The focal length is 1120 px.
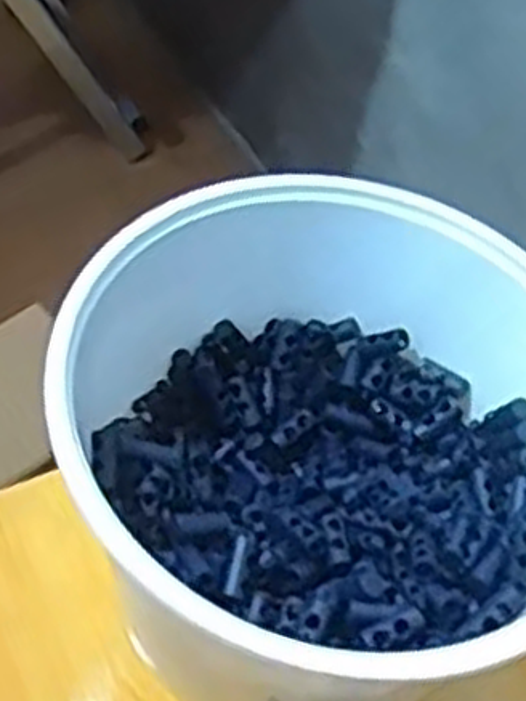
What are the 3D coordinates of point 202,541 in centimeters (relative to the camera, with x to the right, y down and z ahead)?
(-1.9, 5.7, 34.9)

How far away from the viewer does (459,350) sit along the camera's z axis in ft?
1.321

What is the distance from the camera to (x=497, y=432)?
0.385m

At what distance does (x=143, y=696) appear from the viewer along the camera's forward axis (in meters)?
0.379

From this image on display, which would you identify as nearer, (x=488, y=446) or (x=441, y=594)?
(x=441, y=594)

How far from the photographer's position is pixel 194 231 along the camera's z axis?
0.369 m

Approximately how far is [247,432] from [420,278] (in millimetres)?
82

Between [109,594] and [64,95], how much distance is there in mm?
970

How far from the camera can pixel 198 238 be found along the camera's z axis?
0.371 metres

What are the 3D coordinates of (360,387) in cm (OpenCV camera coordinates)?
(3.4, 1.2, 40.8)

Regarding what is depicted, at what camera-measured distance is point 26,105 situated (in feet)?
4.133

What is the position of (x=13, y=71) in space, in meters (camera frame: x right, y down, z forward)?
(-0.283, -0.316, 1.231)

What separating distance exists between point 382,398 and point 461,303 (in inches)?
1.76

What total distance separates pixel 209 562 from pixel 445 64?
2.346 feet

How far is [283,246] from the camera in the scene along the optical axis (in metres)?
0.386

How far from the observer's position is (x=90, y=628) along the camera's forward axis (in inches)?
15.18

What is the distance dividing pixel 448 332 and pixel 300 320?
5.2 centimetres

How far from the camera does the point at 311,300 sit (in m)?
0.407

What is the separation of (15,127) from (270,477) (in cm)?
97.0
